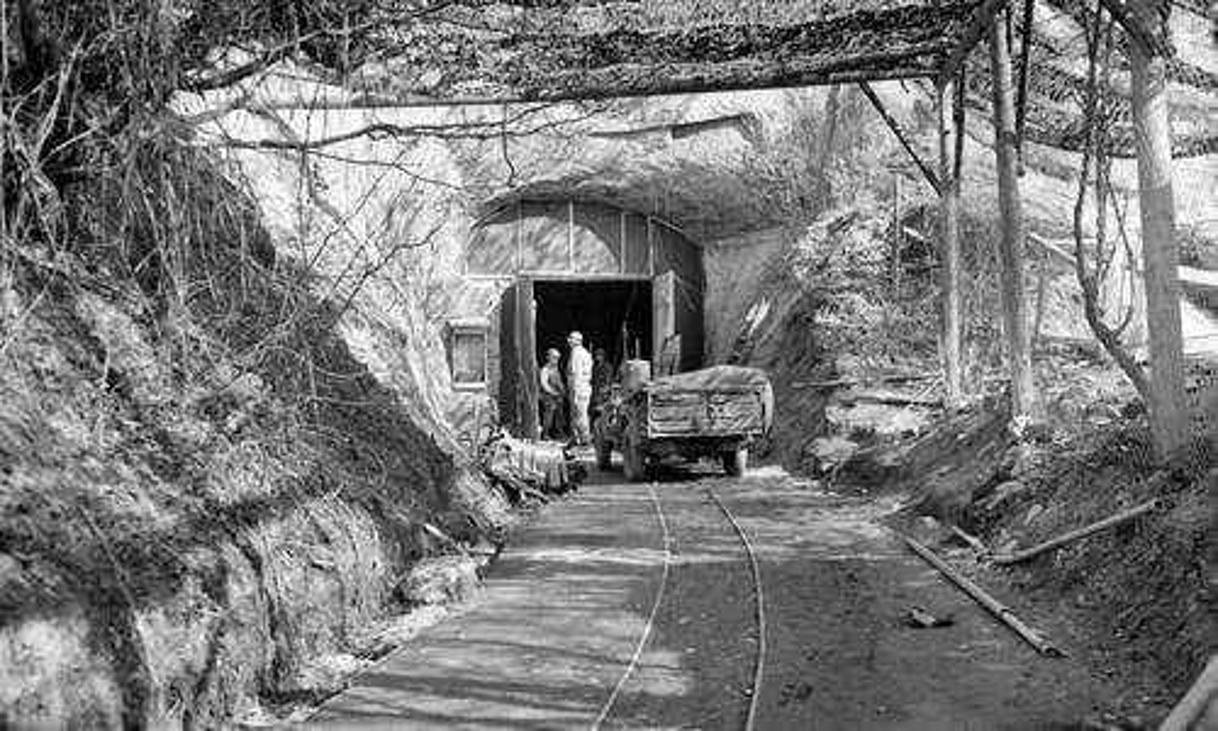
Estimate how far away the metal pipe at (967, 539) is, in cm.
1027.7
